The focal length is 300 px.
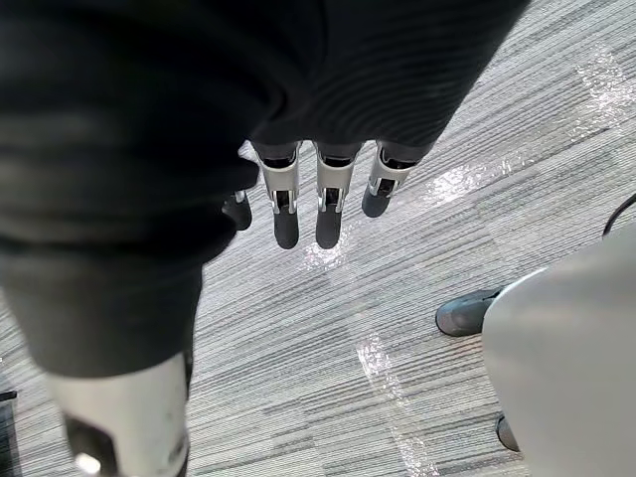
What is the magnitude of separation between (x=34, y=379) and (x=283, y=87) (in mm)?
1305

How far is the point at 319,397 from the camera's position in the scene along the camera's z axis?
60.1cm

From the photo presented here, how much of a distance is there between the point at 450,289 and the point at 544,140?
290 millimetres

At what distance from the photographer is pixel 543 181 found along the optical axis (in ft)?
1.599

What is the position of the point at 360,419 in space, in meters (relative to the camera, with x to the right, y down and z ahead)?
(0.094, 0.322, 0.565)

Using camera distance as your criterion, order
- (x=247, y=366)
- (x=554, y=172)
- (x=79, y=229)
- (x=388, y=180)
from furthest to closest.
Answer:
(x=247, y=366) > (x=554, y=172) > (x=388, y=180) > (x=79, y=229)

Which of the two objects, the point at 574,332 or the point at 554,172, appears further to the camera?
the point at 554,172

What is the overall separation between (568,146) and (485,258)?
0.725 feet

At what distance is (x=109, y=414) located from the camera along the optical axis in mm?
49

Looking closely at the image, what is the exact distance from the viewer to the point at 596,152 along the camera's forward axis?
1.524 feet

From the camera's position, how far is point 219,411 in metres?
0.696

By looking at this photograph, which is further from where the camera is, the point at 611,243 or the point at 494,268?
the point at 494,268

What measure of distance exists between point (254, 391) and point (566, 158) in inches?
28.77

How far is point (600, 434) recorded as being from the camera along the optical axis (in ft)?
0.469

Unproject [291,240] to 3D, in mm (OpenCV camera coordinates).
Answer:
(-11, -5, 175)

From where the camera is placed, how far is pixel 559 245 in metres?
0.470

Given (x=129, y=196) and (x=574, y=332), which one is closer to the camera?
(x=129, y=196)

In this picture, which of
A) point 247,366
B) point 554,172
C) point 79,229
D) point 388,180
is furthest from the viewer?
point 247,366

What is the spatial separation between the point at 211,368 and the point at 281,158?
28.55 inches

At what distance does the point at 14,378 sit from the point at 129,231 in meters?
1.395

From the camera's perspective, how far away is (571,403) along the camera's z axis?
15.4cm

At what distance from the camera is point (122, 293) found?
0.044 m

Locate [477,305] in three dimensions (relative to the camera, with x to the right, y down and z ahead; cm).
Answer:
(26.3, 8.8, 47.2)
